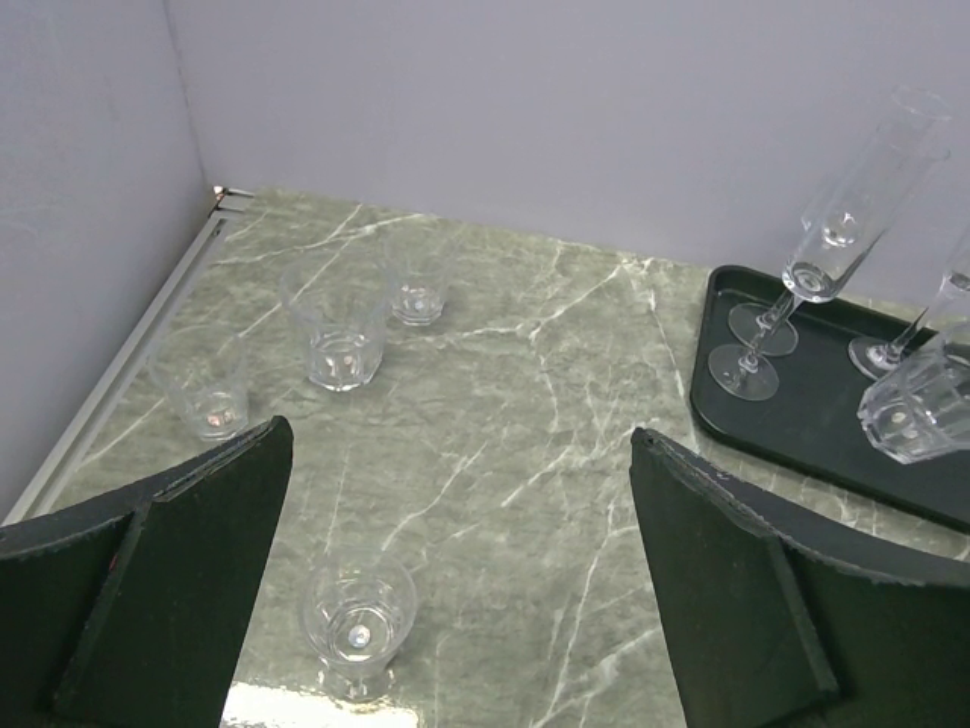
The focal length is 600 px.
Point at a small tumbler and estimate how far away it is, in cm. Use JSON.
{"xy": [197, 364], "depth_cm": 48.5}
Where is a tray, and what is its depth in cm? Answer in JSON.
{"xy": [807, 431], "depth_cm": 53.5}
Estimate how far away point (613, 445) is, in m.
0.499
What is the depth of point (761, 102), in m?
0.536
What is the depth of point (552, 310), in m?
0.593
